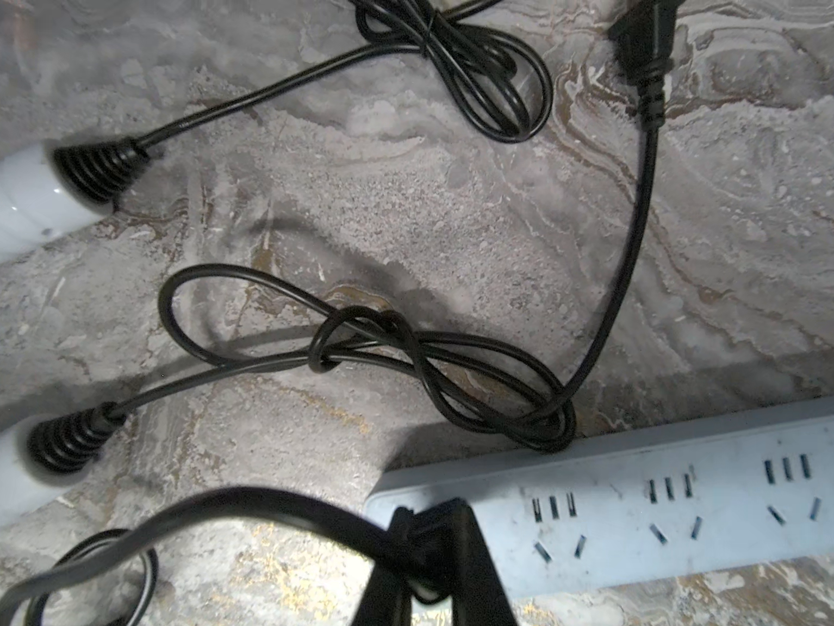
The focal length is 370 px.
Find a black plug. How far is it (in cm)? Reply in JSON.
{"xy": [642, 30], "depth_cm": 15.6}
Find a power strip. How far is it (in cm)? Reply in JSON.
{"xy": [816, 477], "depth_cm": 13.2}
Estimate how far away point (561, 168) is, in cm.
17.3
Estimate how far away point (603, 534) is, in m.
0.134
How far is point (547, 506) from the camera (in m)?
0.136
